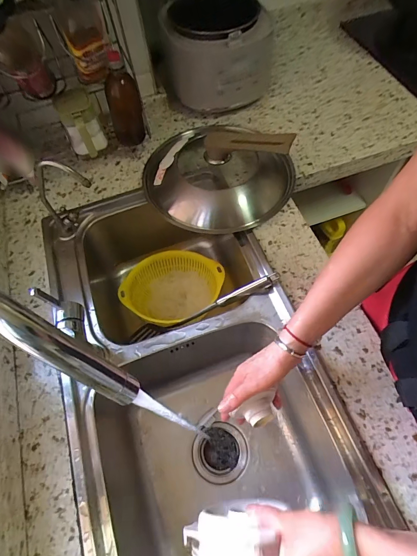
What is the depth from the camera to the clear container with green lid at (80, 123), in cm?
66.9
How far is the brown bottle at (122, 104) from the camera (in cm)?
65.7
